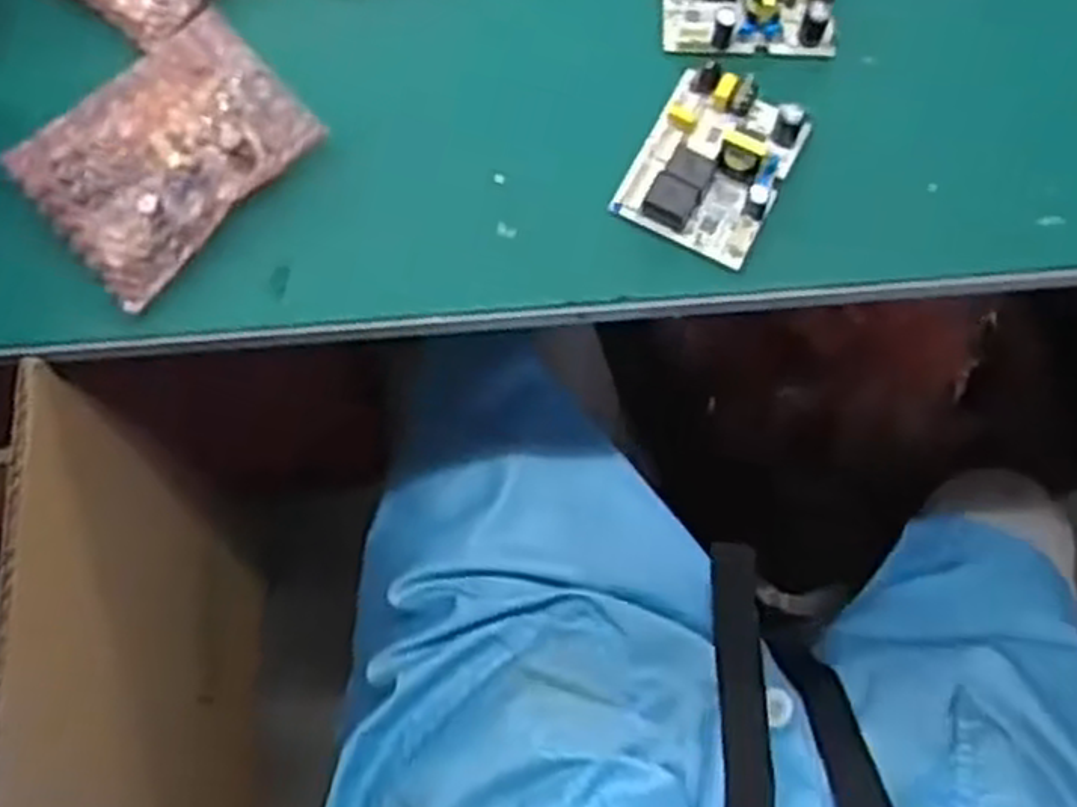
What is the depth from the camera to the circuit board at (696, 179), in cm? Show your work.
Edges: (752, 78), (670, 241)
Real size parallel to the image plane ≈ 8.0 cm
Size in pixels = sqrt((752 - 670)^2 + (241 - 78)^2) = 182 px
Focal length ≈ 1090 px
Depth = focal length * real size / size in pixels = 1090 * 8.0 / 182 = 47.9 cm
